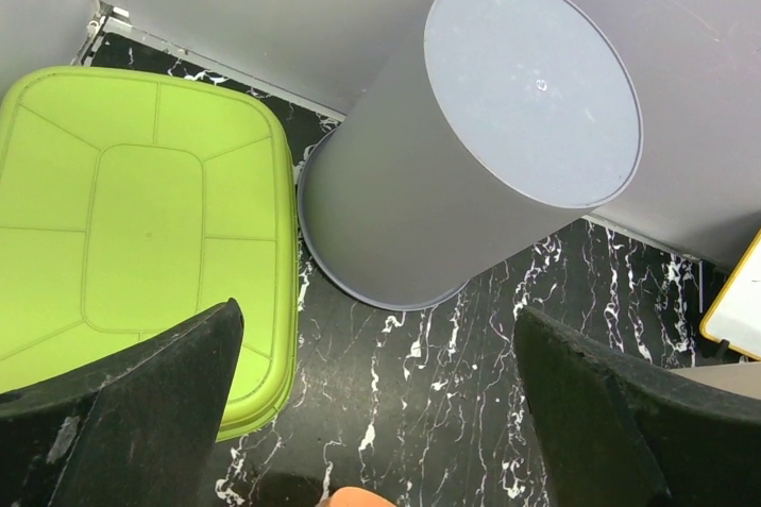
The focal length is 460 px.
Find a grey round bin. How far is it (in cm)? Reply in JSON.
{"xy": [482, 148], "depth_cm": 29.1}
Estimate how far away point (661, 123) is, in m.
0.53
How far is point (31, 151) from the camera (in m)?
0.37
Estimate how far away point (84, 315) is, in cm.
35.2
